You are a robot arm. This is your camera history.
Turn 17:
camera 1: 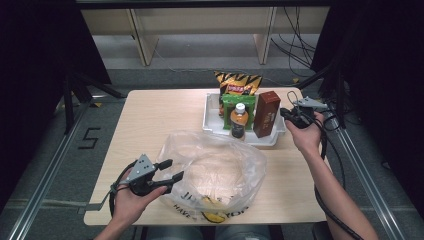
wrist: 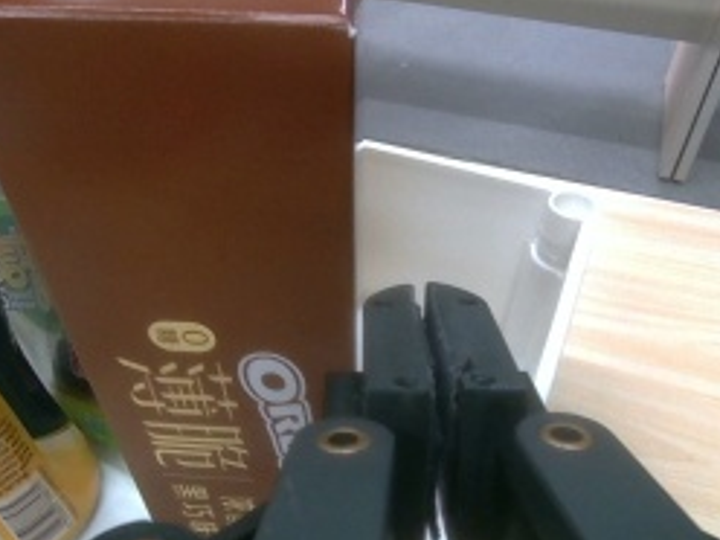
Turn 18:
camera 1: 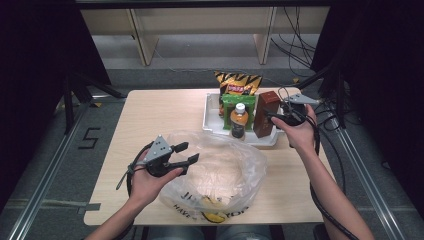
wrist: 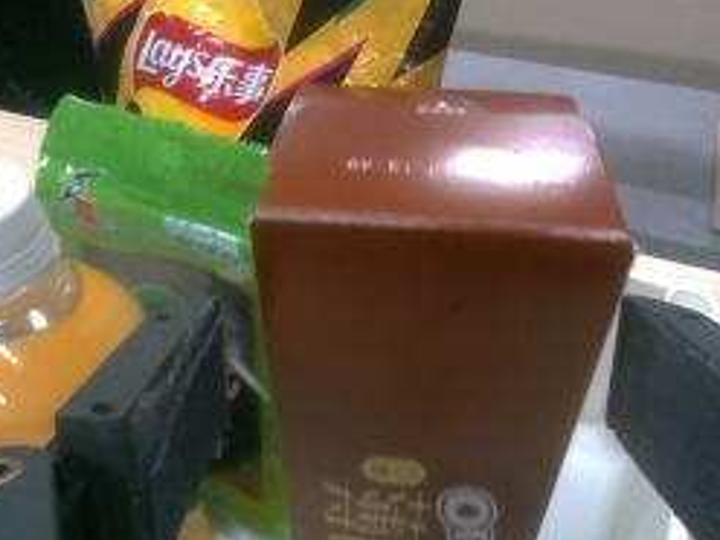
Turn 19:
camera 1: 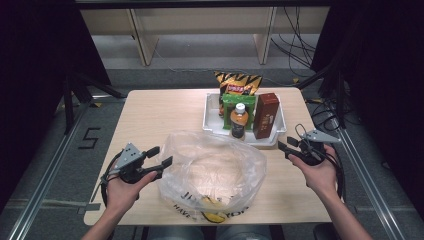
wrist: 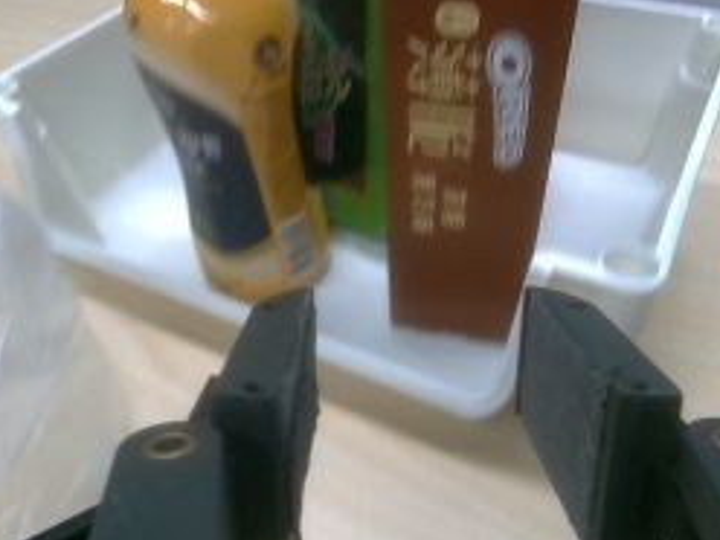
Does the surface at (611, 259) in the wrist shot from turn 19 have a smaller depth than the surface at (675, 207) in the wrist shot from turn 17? Yep.
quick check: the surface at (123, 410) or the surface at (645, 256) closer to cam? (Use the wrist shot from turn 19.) The surface at (645, 256).
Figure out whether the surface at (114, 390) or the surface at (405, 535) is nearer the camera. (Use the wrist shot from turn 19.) The surface at (405, 535).
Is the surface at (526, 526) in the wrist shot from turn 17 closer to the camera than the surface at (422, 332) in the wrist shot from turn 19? Yep.
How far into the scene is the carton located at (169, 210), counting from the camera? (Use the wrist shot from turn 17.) 9.4 centimeters.
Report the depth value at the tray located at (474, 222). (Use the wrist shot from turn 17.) 25.7 centimeters.
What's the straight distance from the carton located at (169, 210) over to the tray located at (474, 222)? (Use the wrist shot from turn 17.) 17.9 centimeters.
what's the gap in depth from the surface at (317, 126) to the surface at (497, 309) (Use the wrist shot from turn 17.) 19.0 centimeters.
